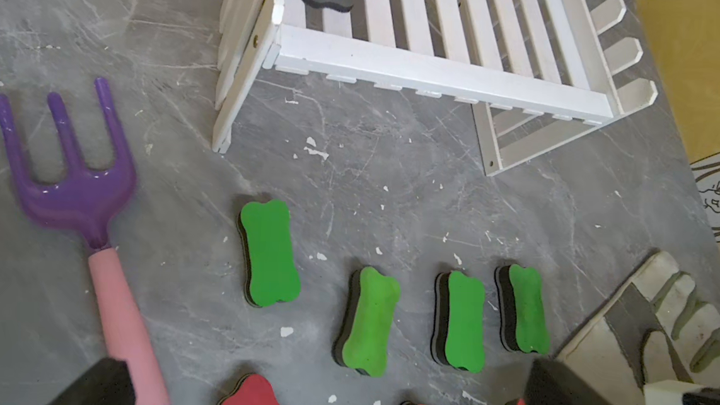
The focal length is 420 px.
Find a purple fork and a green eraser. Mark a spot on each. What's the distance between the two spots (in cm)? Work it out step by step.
Purple fork: at (77, 204), depth ≈ 28.5 cm
Green eraser: at (263, 217), depth ≈ 32.3 cm
Gap across the image ≈ 12.1 cm
Depth gap = 32.3 − 28.5 = 3.8 cm
Distance = √(gap across the image² + depth gap²) = √(12.1² + 3.8²) = 12.7 cm
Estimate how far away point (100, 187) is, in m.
0.296
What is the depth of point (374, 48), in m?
0.255
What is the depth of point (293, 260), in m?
0.319
